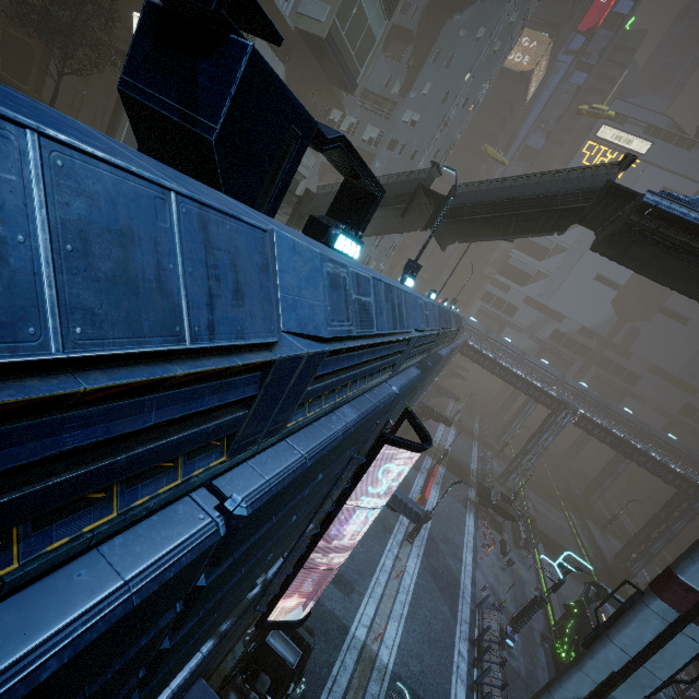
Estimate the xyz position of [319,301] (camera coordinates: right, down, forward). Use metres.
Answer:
(-0.32, -0.51, 3.72)

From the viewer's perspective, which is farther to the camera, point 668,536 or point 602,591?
point 668,536

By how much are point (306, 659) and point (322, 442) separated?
12.1 metres

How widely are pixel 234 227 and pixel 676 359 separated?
8786cm

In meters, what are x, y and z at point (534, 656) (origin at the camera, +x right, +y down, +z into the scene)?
(10.52, 17.47, 19.86)

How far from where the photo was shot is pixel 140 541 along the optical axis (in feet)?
7.80

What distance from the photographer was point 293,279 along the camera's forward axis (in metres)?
3.51

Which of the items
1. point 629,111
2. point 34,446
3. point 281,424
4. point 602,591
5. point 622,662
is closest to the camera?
point 34,446

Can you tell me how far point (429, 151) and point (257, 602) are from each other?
41.7 metres

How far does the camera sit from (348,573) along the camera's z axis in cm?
1827

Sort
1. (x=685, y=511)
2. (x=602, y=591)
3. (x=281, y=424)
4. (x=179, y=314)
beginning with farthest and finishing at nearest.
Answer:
1. (x=685, y=511)
2. (x=602, y=591)
3. (x=281, y=424)
4. (x=179, y=314)

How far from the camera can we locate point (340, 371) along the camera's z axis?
5.10 metres

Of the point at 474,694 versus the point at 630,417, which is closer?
the point at 474,694

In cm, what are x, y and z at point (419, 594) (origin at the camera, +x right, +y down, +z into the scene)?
(393, 1369, 1952)

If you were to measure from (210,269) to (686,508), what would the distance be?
48701mm

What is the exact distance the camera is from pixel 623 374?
68375 mm

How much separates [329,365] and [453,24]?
1792 inches

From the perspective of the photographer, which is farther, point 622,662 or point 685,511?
point 685,511

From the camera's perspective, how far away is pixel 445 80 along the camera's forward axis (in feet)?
115

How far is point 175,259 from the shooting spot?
1.96m

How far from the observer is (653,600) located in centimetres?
1288

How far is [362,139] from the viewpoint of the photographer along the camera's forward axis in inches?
1524

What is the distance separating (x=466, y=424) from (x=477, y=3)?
165ft
